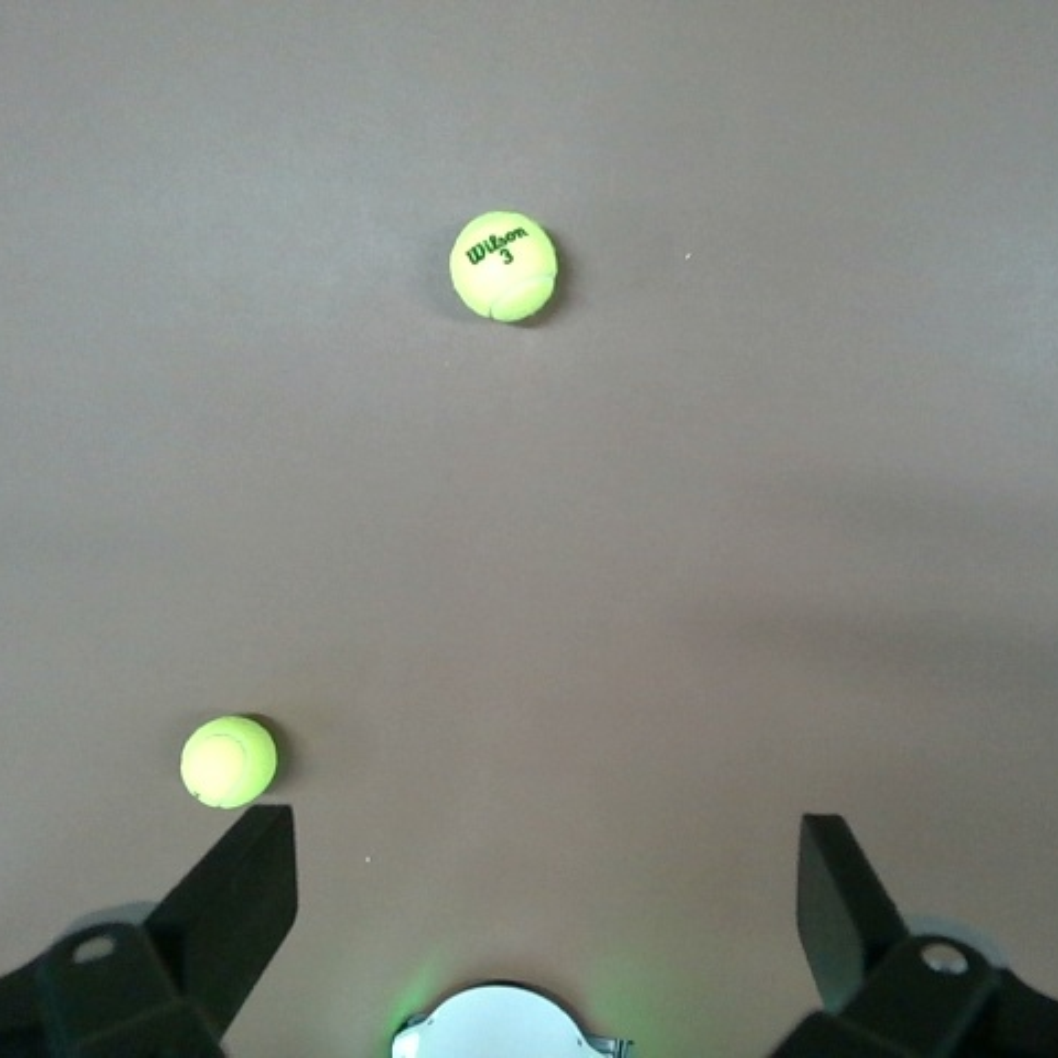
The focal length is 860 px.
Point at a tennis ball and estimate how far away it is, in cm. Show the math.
Location: (503, 254)
Edges: (503, 212), (503, 320)
Size in the image = 320 - 212 = 108 px
Physical size ~ 6.7 cm
Depth = focal length * physical size / size in the image = 860 * 6.7 / 108 = 53.4 cm
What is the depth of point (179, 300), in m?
0.605
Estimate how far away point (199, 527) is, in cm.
64.1
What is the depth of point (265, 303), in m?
0.603
